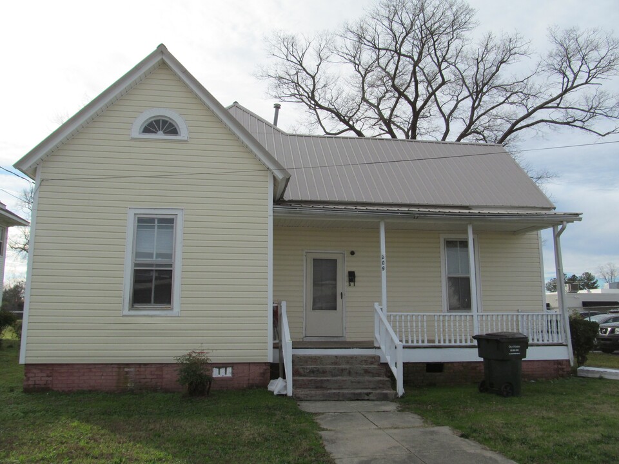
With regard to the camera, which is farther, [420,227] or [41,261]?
[420,227]

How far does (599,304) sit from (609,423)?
99.8 feet

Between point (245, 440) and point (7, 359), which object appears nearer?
point (245, 440)

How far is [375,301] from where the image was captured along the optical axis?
11.7 m

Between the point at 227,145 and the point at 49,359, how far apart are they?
4981 mm

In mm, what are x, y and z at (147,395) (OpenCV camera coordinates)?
(-2753, 2774, 8734)

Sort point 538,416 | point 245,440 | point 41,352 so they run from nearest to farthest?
point 245,440 → point 538,416 → point 41,352

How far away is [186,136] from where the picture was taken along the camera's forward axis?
9.91m

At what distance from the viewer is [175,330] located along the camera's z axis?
9.28 m

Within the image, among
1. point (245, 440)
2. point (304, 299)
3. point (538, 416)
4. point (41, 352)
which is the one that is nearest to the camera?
point (245, 440)

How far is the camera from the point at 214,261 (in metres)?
9.57

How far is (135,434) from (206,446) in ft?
3.45

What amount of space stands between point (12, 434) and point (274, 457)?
3399 millimetres

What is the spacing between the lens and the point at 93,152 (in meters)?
9.60

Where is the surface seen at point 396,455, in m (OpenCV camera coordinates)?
(0.99, 2.55, 5.88)

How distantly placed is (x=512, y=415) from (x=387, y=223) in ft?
16.9

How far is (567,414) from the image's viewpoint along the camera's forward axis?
25.2 ft

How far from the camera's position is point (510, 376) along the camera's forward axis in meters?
9.23

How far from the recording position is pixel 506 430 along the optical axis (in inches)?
266

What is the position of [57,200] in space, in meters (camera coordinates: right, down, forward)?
(-4.59, -0.57, 9.36)

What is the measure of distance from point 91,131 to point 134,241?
224cm

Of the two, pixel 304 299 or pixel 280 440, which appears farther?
pixel 304 299

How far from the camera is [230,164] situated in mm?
9945
